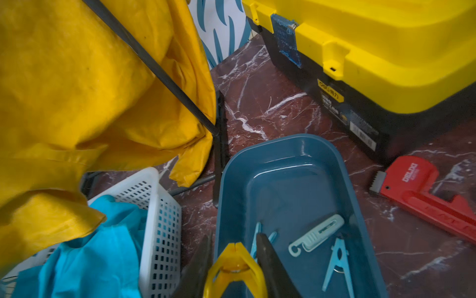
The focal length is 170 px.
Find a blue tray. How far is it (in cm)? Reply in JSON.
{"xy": [283, 144], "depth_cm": 24.6}
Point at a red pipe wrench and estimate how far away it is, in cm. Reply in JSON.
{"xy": [425, 195], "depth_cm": 17.6}
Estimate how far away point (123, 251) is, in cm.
22.5
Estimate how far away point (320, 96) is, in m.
0.276
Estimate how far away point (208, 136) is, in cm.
38.5
